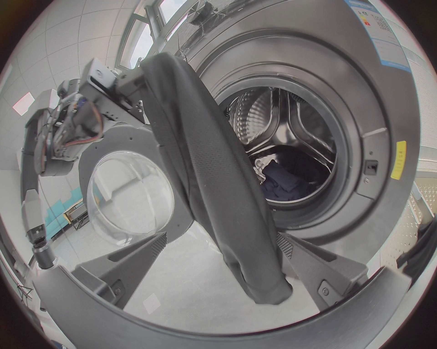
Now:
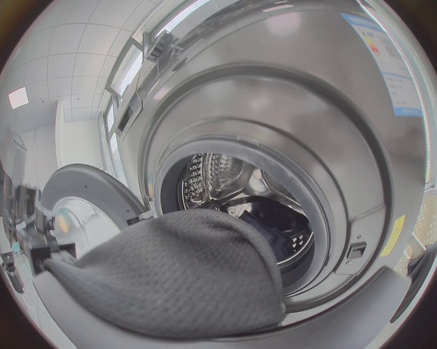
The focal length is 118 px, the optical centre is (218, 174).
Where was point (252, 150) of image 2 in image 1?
[288, 82]
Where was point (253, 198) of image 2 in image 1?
[279, 148]
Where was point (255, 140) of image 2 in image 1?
[290, 75]
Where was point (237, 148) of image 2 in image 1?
[277, 81]
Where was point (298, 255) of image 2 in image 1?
[323, 188]
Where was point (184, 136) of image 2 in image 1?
[232, 79]
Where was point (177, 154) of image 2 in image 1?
[226, 93]
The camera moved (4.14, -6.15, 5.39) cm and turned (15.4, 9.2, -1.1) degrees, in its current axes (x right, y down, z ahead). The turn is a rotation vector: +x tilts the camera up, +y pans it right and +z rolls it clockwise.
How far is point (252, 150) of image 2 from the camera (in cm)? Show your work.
Match in image 1: (288, 82)
Lens distortion: too large to triangulate
Depth by eye: about 10.6 cm
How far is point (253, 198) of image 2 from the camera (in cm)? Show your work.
Match in image 1: (279, 148)
Lens distortion: too large to triangulate
Depth by eye: about 43.0 cm
